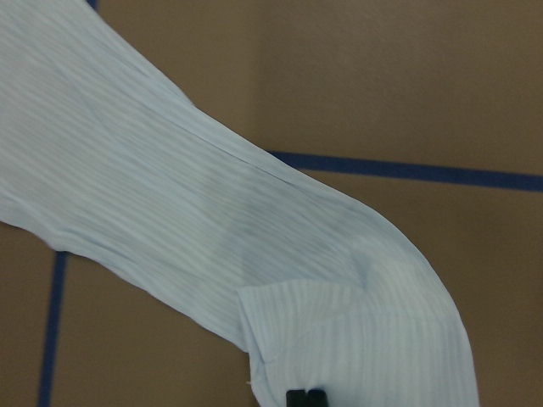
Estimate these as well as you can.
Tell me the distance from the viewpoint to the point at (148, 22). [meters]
0.269m
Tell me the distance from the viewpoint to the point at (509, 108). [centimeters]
23.8cm
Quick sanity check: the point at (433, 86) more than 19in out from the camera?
No
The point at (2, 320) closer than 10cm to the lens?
No
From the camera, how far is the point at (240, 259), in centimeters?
25.1cm
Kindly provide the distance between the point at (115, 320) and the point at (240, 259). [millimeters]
93mm
